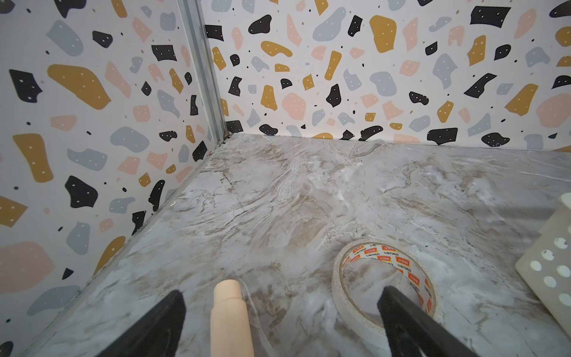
(1) Seen from my wrist camera, is the wooden handle above or below my line, and how far?
Solution: The wooden handle is 7.8 centimetres down.
(2) I want to know the distance between the gripper fingertips and the tape roll.
Solution: 16.8 centimetres in a straight line.
(3) Approach-axis distance from fingertips to the wooden handle, please.
Solution: It's 4.7 centimetres.
(4) How far across, left or right, is the wooden handle from the jaws?
Solution: Looks like 4.2 centimetres to the left.
